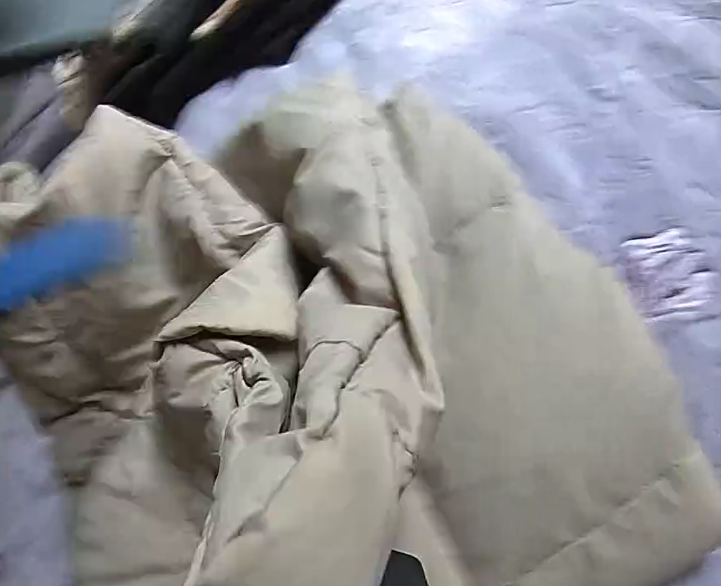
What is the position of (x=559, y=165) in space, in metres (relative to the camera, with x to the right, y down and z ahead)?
(0.091, -0.061, 0.219)

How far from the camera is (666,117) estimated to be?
19.2cm

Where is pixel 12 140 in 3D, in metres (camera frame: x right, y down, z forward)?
(-0.883, -0.441, 1.077)

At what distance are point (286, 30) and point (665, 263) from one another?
0.382 metres

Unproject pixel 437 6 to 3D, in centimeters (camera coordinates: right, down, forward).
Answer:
(5.4, -19.5, 30.5)

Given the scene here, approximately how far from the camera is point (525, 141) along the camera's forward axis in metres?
0.233

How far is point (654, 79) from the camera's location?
0.200m

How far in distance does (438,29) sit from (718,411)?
0.873 ft

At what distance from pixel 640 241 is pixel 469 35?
0.169 metres

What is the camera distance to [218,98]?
460 millimetres

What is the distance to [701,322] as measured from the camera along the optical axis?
157 mm

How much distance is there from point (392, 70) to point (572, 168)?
0.476 ft

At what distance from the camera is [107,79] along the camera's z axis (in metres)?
0.477

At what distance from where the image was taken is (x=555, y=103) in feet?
0.756

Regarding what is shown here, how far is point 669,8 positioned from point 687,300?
0.164 m

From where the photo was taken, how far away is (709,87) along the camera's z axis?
7.12 inches

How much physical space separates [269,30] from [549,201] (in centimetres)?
33.7

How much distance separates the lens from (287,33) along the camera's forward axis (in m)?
0.423
